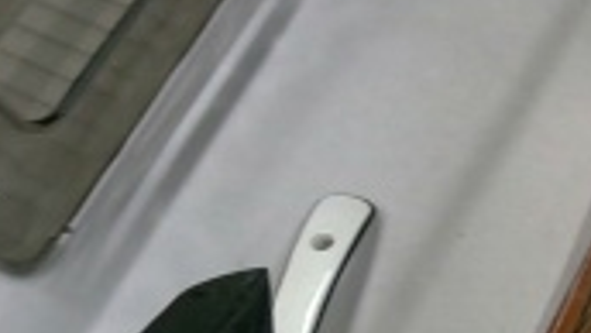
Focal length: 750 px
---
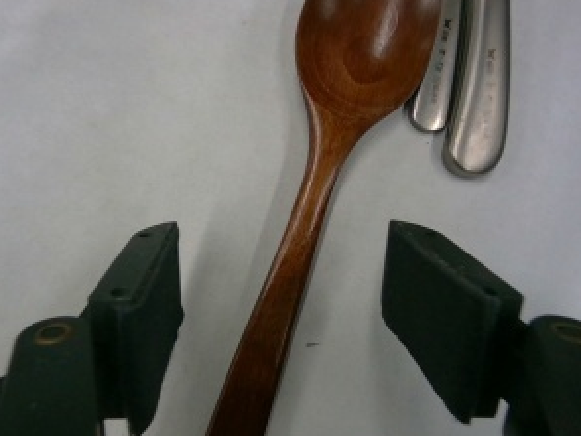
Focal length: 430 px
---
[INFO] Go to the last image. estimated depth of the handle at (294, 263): 12.1cm
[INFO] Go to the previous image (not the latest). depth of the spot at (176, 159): 24.0cm
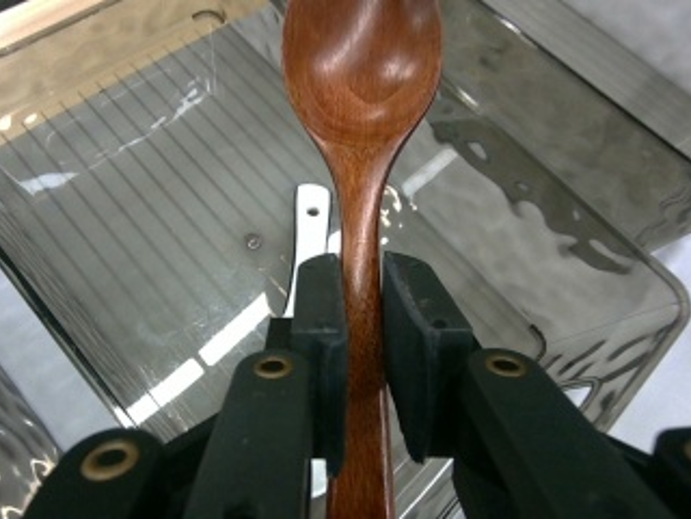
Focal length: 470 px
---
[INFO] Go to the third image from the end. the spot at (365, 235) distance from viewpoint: 21.4cm
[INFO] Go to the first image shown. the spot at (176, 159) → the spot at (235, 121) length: 2.1cm
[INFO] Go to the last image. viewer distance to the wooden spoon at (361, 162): 9.1cm
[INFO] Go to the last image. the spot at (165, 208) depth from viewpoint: 21.2cm
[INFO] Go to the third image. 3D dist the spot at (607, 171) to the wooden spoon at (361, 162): 15.7cm
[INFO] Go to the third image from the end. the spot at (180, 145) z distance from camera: 24.2cm
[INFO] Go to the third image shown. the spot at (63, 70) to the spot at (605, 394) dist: 26.1cm
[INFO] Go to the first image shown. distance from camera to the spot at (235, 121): 24.1cm
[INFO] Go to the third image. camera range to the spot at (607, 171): 20.3cm
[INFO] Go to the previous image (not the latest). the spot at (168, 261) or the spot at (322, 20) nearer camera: The spot at (168, 261)
